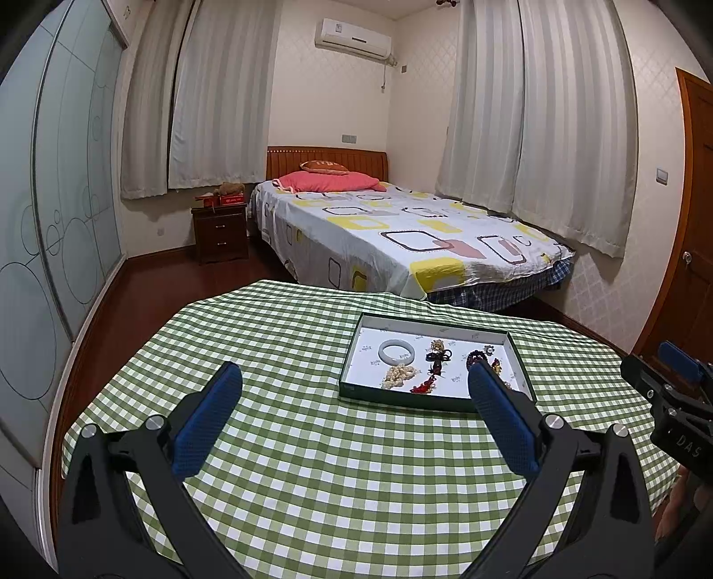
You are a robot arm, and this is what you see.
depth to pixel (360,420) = 36.9 centimetres.
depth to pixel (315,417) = 36.8 centimetres.
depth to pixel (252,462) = 28.3 centimetres.
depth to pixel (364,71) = 230.6 centimetres.
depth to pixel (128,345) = 108.9 centimetres.
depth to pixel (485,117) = 162.7 centimetres.
